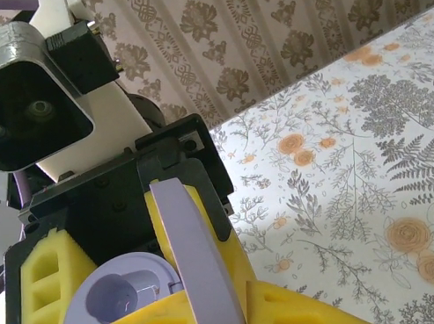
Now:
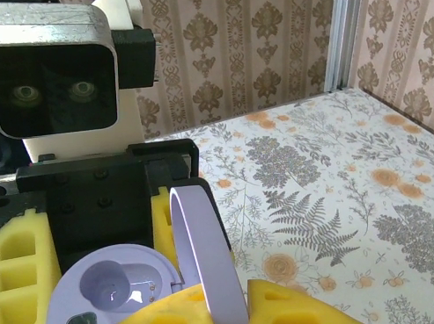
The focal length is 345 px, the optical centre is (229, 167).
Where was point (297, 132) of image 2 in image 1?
[413, 59]
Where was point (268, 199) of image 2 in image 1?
[383, 152]
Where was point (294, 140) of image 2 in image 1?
[409, 70]
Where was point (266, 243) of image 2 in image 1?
[386, 206]
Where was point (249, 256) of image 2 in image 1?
[367, 225]
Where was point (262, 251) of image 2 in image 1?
[383, 216]
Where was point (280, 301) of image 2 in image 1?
on the gripper
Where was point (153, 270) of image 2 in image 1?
moved
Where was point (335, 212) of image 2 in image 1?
out of view
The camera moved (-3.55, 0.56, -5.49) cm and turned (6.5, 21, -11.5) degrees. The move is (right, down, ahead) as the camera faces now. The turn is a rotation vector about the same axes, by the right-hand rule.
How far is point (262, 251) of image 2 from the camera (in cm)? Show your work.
In image 1: (383, 216)
Lens distortion: small
Without the rotation = (383, 216) rotated by (-6.5, -21, 11.5) degrees = (235, 267)
Disparity in x = 235 - 262 = -27 px
Pixels from centre = 235 - 229 = 6 px
Depth = (focal length * move right - pixels from centre * move ahead) / disparity = (345 * (-3.55) - 6 * (-5.49)) / (-27) = (-1224.75 - (-32.94)) / (-27) = -1191.81 / (-27) = 44.1 cm
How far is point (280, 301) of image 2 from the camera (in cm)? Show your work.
In image 1: it moves with the camera, so can't triangulate
Depth ≈ 7.7 cm
